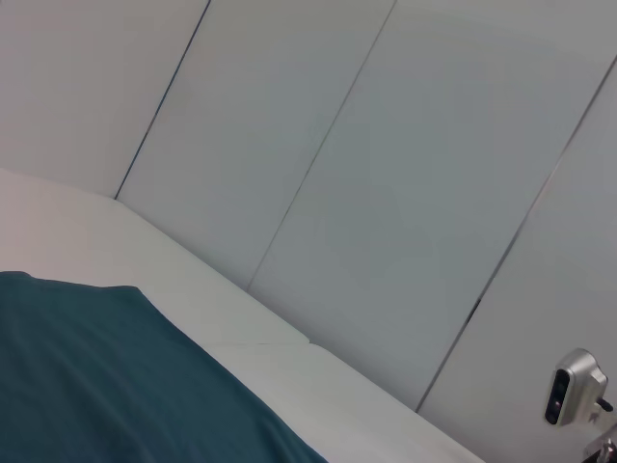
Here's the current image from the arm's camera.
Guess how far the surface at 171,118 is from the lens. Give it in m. Measured from the camera, the surface at 171,118 is 1.214 m away.
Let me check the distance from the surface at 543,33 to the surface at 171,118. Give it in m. Going straight from the surface at 543,33 to the surface at 171,118 covers 0.711 m.
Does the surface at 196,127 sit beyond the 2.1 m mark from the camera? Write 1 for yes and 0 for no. 0
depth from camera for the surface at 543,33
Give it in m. The estimated depth of the surface at 543,33 from the camera is 0.919 m.
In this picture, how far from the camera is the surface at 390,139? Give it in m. Along the camera's viewing axis, the surface at 390,139 is 1.008 m out.
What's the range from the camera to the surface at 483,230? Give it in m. From the viewpoint of this photo, the surface at 483,230 is 0.926 m away.
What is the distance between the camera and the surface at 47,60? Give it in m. Seen from the camera, the surface at 47,60 lies at a depth of 1.002 m.
